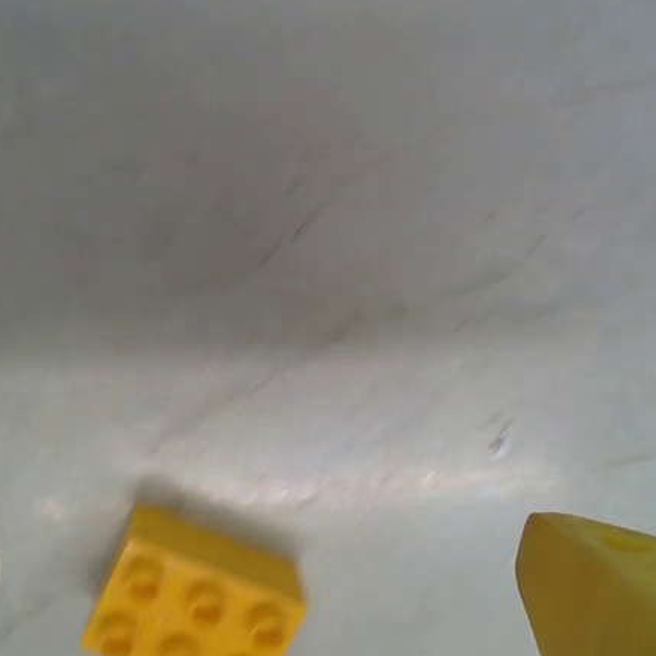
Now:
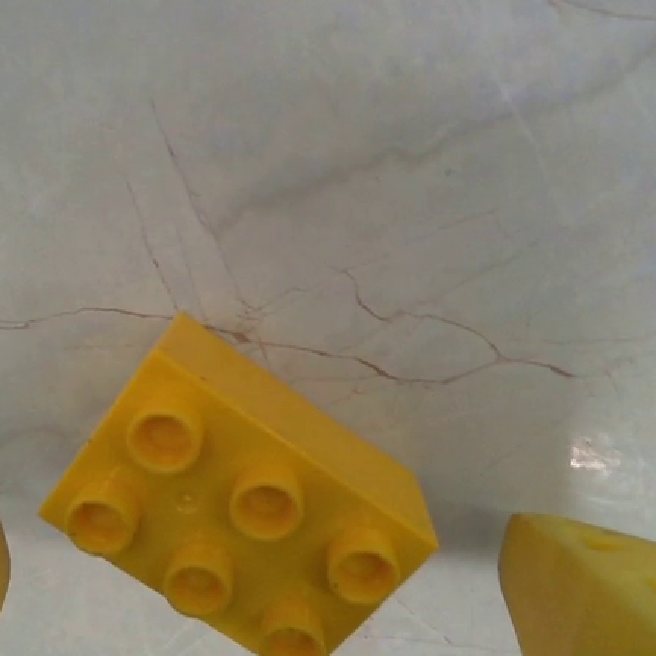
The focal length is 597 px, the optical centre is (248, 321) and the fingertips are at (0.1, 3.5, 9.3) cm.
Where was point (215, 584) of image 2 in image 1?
out of view
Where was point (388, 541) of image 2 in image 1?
[277, 621]
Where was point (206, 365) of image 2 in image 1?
[164, 538]
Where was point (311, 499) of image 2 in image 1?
[231, 605]
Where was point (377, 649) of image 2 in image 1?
out of view
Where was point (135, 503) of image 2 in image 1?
[136, 629]
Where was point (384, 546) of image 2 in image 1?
[275, 624]
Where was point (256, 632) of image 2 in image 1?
out of view
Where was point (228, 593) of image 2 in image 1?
out of view
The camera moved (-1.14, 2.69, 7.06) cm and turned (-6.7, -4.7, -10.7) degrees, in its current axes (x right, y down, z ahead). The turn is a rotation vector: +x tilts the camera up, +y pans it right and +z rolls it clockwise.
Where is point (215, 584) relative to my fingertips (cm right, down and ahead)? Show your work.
Match in image 1: out of view, so can't triangulate
Depth: about 8.2 cm
Right of the camera = (x - centre x) * depth / focal length = (215 - 248) * 8.2 / 597 = -0.5 cm
Down from the camera = (y - centre y) * depth / focal length = (584 - 321) * 8.2 / 597 = 3.6 cm
From the fingertips = (right, down, depth) - fingertips = (-0.5, 3.6, 8.2) - (0.1, 3.5, 9.3) = (-0.6, 0.1, -1.1) cm
Between the fingers? yes
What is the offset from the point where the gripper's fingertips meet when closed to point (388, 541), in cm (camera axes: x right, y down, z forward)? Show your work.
Match in image 1: (277, 621)
Lens distortion: small
With the camera's turn undone = (277, 621) rotated by (6.7, 4.7, 10.7) degrees = (276, 544)
Shift in x = 276 - 388 = -112 px
Pixels from centre = 276 - 248 = 28 px
Depth = (focal length * move right - pixels from centre * move ahead) / shift = (597 * (-1.14) - 28 * 7.06) / (-112) = (-680.58 - 197.68) / (-112) = -878.26 / (-112) = 7.8 cm
Right of the camera = (x - centre x) * depth / focal length = (388 - 248) * 7.8 / 597 = 1.8 cm
Down from the camera = (y - centre y) * depth / focal length = (541 - 321) * 7.8 / 597 = 2.9 cm
From the fingertips = (right, down, depth) - fingertips = (1.8, 2.9, 7.8) - (0.1, 3.5, 9.3) = (1.7, -0.6, -1.5) cm
Between the fingers? maybe
